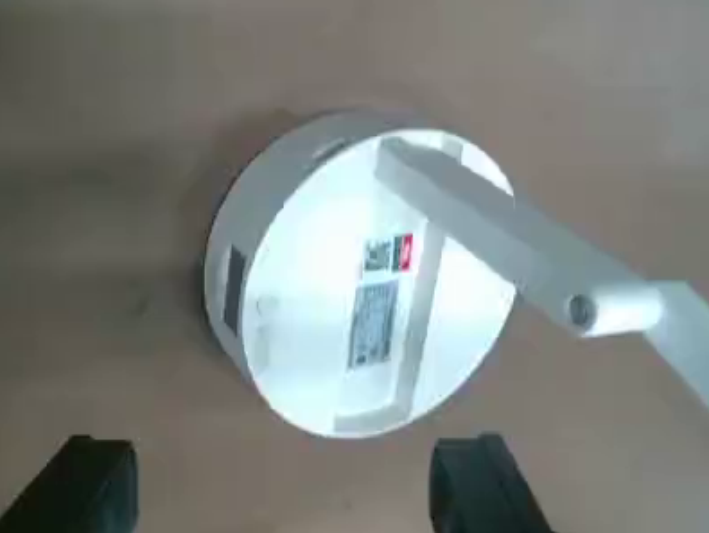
Depth to the switch @ x=273, y=313, please. 8.8 inches
Which has more distance from the camera: the spot at pixel x=374, y=174 or the spot at pixel x=706, y=363? the spot at pixel x=374, y=174
Quick one: how much further out is the spot at pixel x=329, y=510 than the spot at pixel x=273, y=363? 3.6 inches
How far is the spot at pixel x=83, y=264 from where the picture was taken? 8.7 inches
Estimate how far the spot at pixel x=273, y=363 lies from the switch @ x=273, y=313 in the physical scene. 0.7 inches
Depth of the spot at pixel x=108, y=379 from the viewer? 9.5 inches
